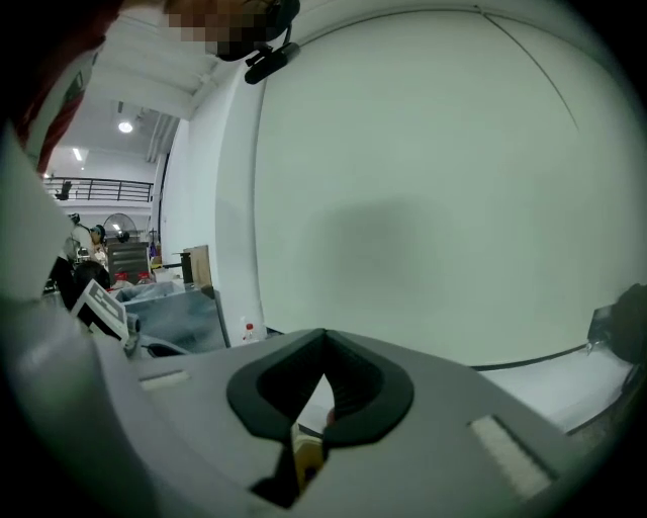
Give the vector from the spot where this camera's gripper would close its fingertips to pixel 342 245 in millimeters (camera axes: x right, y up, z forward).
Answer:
(66, 93, 456)

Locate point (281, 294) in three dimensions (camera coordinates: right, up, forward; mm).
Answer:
(-224, -195, 732)

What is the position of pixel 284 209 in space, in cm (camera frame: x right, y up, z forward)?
(-19.5, 21.6, 68.4)

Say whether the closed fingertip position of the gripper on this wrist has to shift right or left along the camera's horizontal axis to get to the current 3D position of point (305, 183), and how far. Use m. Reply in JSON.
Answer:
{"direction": "left", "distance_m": 0.082}

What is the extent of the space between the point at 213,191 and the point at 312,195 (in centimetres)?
51.5

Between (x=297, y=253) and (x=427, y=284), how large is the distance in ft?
1.69

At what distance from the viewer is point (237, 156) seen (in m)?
0.70

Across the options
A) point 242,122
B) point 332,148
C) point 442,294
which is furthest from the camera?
point 242,122

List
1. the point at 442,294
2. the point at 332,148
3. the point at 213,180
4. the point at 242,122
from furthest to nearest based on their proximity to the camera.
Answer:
the point at 242,122, the point at 213,180, the point at 332,148, the point at 442,294

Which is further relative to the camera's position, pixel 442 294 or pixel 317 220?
pixel 317 220

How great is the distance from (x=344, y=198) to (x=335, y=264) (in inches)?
9.86

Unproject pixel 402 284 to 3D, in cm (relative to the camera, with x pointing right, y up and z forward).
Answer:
(25.3, -9.5, 46.9)

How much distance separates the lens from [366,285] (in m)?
0.53

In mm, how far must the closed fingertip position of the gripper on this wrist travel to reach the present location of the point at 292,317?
672

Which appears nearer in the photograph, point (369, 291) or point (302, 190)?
point (369, 291)

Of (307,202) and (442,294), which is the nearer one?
(442,294)

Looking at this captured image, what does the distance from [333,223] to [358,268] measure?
196mm

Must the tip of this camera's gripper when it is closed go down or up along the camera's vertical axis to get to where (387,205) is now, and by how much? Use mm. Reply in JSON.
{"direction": "up", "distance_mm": 220}

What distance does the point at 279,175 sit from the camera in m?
0.69

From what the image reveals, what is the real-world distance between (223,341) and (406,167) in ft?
3.53

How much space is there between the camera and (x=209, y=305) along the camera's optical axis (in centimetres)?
58.7

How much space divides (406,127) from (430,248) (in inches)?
17.07

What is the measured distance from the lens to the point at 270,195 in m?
0.72

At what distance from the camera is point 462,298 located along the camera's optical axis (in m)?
0.38

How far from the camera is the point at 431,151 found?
0.39 metres

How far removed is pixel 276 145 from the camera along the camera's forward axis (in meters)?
0.69

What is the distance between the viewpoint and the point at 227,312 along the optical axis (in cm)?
66.4
